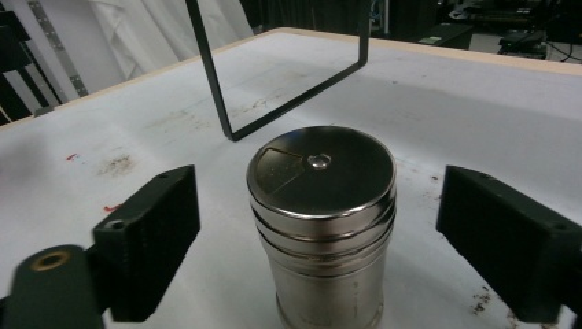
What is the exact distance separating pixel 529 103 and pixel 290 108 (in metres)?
0.198

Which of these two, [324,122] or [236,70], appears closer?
[324,122]

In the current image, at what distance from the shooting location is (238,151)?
0.761ft

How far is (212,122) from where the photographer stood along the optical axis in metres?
0.275

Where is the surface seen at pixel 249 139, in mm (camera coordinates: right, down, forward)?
(-34, -20, 245)

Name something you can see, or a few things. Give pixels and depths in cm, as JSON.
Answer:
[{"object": "shaker", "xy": [323, 226], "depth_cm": 7.0}]

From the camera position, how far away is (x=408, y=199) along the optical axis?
17.2cm

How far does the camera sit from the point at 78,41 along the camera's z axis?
4.503 ft

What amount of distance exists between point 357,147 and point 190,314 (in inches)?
4.23

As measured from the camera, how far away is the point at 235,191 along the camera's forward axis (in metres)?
0.195

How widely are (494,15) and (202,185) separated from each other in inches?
116.87

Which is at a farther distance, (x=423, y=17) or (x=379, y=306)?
(x=423, y=17)

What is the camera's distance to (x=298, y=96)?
29.4 cm

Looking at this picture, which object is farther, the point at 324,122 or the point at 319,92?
the point at 319,92

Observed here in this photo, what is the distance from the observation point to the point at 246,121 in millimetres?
269

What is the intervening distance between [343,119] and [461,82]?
0.129m

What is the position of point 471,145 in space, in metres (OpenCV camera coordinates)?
(0.125, -0.012, 0.205)

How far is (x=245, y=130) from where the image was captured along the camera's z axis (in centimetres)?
25.0
